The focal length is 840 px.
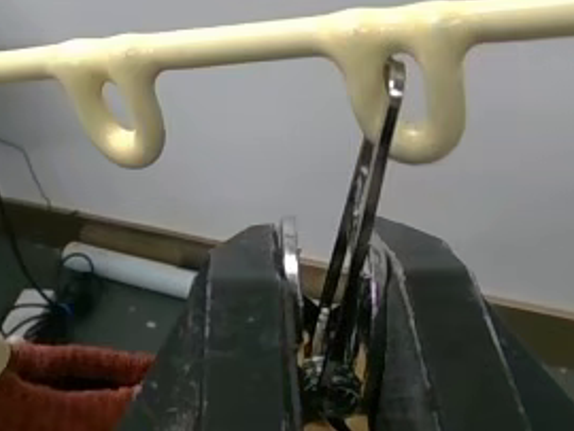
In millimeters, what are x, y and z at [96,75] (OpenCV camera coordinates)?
(-23, -17, 97)

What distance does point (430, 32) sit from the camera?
0.264 feet

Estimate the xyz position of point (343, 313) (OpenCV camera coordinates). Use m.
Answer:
(0.006, 0.010, 0.091)

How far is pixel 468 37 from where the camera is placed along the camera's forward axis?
0.082 m

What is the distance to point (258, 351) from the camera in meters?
0.072

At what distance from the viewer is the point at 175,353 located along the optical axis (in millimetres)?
75

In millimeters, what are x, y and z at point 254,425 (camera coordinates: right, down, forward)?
(-3, 16, 65)

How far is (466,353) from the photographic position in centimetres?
7.4

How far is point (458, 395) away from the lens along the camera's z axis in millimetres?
69

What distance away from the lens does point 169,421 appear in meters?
0.068

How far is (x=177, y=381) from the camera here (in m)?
0.072

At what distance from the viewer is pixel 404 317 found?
7.9cm
